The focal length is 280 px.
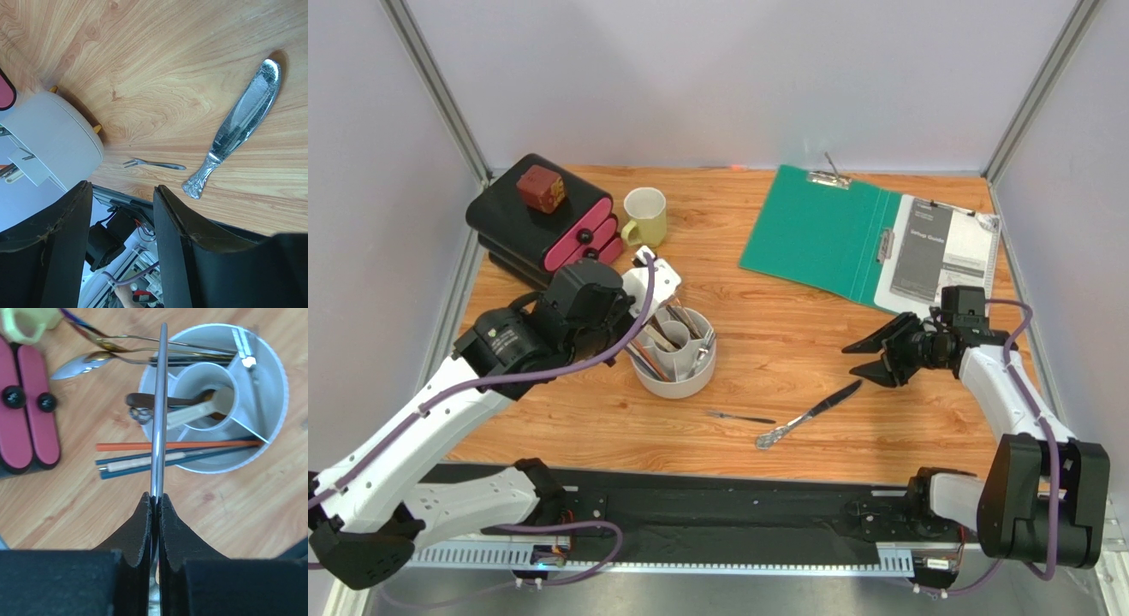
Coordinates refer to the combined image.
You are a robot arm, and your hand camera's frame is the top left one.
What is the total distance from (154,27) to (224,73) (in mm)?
56

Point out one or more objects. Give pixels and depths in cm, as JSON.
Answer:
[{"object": "fork", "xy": [154, 165], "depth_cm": 36.6}, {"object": "knife", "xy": [241, 125], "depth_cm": 19.2}]

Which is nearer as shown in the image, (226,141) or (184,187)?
(226,141)

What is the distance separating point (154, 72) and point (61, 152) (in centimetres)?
19.0

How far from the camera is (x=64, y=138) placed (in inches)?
13.90

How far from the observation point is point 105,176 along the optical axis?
612mm

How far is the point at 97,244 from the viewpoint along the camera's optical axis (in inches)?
23.94

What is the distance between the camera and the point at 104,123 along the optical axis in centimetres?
37.6

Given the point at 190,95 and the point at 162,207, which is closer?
the point at 162,207

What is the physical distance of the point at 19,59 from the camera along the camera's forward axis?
0.418 metres

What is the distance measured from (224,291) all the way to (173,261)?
1.34 inches

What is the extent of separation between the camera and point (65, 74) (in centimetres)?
34.0

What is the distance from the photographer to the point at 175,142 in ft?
0.924

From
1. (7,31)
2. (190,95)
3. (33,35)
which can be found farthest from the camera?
(7,31)

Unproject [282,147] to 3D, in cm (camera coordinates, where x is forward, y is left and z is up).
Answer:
(19.0, -8.3, 0.4)

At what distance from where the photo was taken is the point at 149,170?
394 millimetres

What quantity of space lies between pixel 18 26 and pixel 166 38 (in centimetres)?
24.2

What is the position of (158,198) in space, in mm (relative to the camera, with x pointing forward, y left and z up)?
(120, -1, -19)
